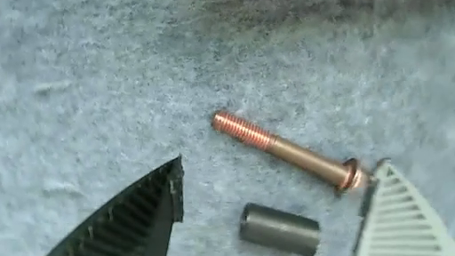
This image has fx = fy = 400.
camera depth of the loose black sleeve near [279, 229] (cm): 18
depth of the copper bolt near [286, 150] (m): 0.18
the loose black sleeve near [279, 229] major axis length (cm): 4
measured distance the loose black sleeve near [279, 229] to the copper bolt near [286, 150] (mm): 35
